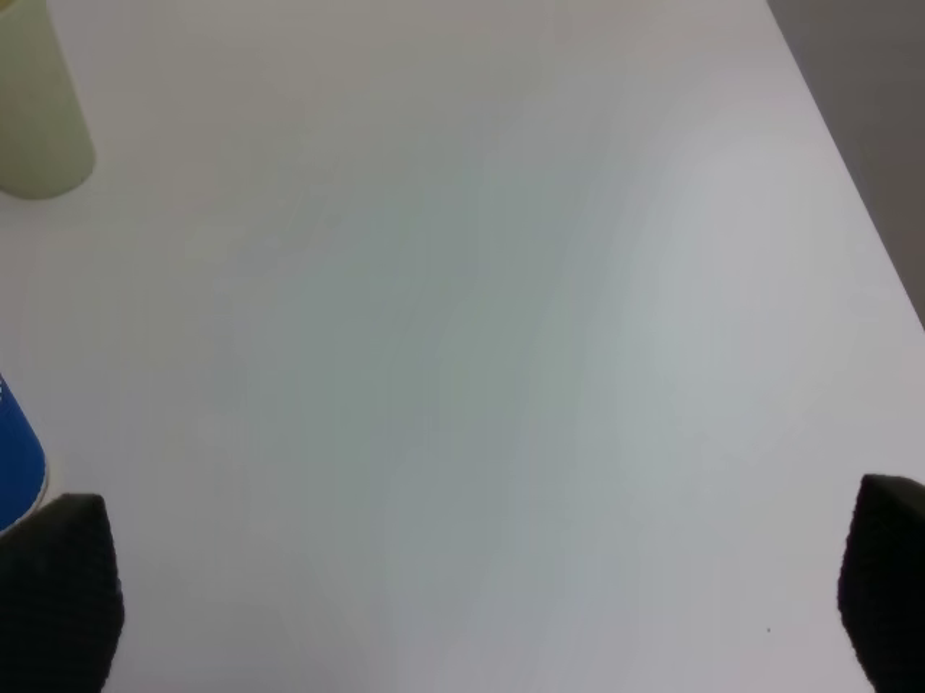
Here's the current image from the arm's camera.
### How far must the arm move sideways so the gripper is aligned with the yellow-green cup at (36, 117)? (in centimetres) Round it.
Left by 20 cm

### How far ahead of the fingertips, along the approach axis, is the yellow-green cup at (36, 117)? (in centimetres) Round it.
Approximately 32 cm

